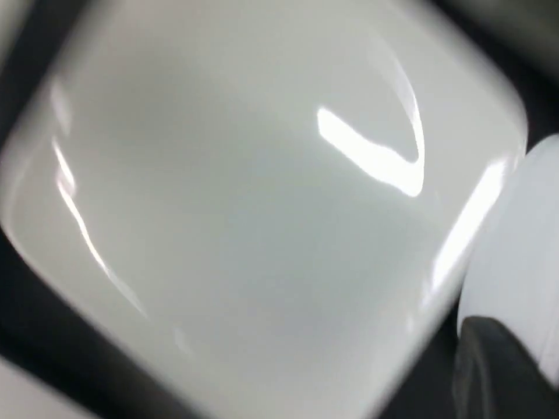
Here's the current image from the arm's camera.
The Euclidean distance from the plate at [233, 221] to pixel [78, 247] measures 91 millimeters.
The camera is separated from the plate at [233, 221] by 321 millimeters.
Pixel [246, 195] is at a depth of 321 millimeters.
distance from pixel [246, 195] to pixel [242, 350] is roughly 93 millimeters
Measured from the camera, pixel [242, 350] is 319 millimeters away.
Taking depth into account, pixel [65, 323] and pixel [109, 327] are 25 millimeters apart.
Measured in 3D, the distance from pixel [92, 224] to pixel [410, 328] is 201 millimeters.
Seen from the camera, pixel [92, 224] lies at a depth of 319 millimeters.
